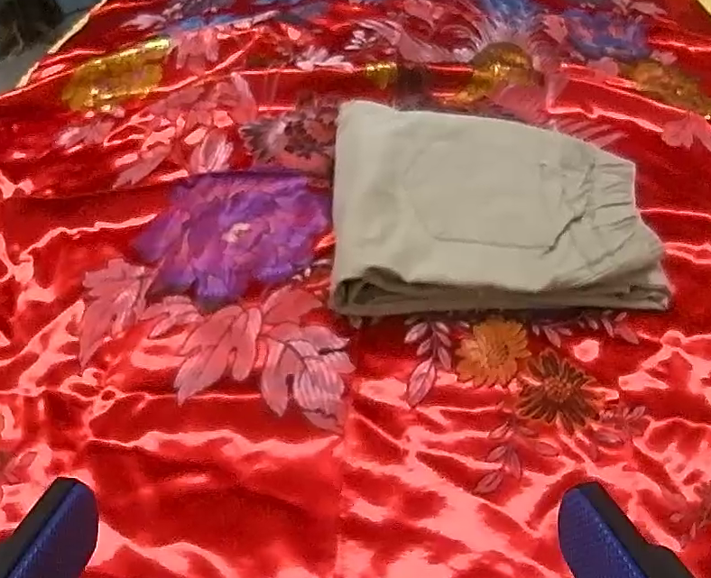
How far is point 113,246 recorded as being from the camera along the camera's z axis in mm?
465

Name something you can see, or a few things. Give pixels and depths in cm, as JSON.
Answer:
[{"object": "red floral bedspread", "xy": [240, 450], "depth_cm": 33.4}, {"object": "khaki pants", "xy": [489, 215], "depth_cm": 43.7}]

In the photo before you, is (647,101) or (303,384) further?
(647,101)

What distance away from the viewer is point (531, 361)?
14.59 inches

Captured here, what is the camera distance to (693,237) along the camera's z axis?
1.491ft

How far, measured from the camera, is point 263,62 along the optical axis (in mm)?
626

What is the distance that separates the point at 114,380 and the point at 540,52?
2.153 ft

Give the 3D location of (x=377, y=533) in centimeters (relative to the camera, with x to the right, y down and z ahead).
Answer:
(1.4, 13.9, 29.7)

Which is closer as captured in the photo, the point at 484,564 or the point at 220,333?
the point at 484,564

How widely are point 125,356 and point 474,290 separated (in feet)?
0.85

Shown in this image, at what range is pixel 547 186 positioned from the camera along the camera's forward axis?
0.46 metres

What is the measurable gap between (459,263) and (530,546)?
0.665ft

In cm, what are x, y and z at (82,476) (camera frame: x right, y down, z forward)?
(-17.8, 12.1, 31.8)

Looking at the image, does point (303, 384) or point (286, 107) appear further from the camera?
point (286, 107)

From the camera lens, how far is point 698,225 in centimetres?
46.4

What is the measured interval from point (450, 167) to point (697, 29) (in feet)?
2.21

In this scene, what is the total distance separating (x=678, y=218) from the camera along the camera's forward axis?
0.47 m

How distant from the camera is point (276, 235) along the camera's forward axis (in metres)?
0.46
